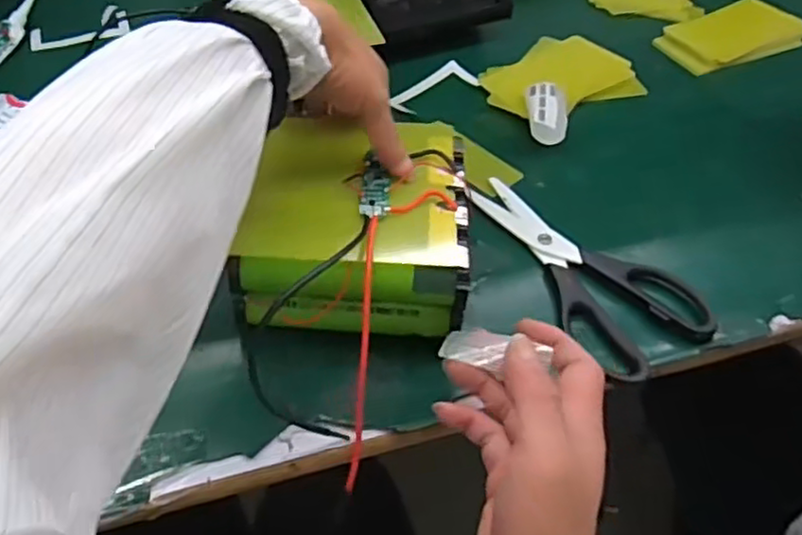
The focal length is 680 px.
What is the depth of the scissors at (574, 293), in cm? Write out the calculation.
Opposite edges: (467, 184), (647, 370)
Real size across the view ≈ 18.5 cm
Size in pixels = √((647 − 467)² + (370 − 184)²) = 259 px
Depth = focal length × real size / size in pixels = 680 × 18.5 / 259 = 48.6 cm
